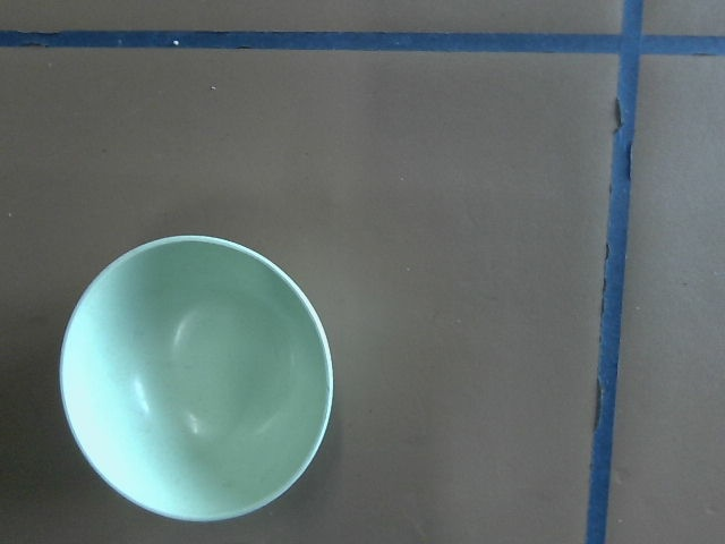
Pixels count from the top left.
[request] Depth estimate for the spot at pixel (423, 371), please.
[reply] 29.1cm.
[request] What depth would a depth sensor at the camera report for the spot at pixel (530, 313)?
[reply] 28.3cm.
[request] What's the range from the camera to the spot at pixel (270, 445)?
[reply] 28.0cm.
[request] How much distance separates the camera from the spot at pixel (99, 506)?
[reply] 31.6cm.
[request] How far into the scene is the spot at pixel (603, 457), counting from the camera?
[reply] 28.0cm.
[request] Find the distance between the spot at pixel (563, 64) and the camera.
[reply] 27.7cm.
